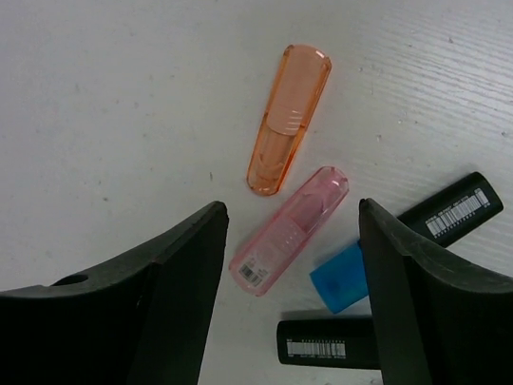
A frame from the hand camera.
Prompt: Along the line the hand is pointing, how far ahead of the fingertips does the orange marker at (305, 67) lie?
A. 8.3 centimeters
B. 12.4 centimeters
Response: A.

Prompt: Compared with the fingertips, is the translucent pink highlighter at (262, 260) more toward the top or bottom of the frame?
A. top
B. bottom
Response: B.

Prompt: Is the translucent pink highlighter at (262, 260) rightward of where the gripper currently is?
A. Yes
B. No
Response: B.

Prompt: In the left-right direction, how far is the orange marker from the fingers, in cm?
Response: Right: 0.5 centimeters.

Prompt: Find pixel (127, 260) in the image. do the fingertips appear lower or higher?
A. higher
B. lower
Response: A.

